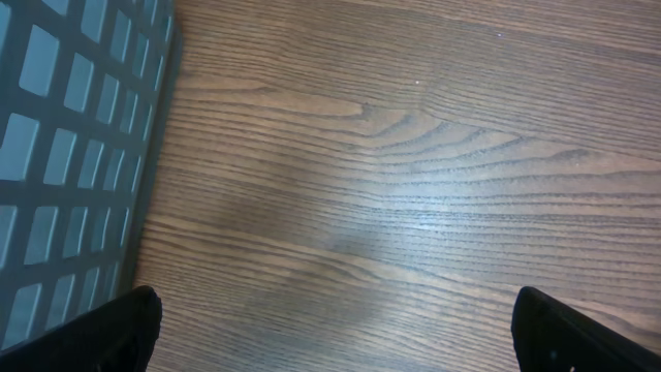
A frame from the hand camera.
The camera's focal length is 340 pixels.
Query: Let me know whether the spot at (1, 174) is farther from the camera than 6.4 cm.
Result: Yes
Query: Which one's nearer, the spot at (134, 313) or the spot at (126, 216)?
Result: spot at (134, 313)
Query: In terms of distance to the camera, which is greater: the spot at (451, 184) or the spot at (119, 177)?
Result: spot at (451, 184)
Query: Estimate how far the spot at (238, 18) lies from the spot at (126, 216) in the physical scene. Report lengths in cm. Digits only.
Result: 18.8
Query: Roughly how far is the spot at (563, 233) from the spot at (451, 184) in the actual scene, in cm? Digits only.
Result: 9.7
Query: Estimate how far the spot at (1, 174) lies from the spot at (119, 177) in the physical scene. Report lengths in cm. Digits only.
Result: 8.7
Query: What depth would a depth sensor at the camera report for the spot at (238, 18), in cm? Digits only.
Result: 29.0
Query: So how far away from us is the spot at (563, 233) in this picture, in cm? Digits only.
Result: 26.8
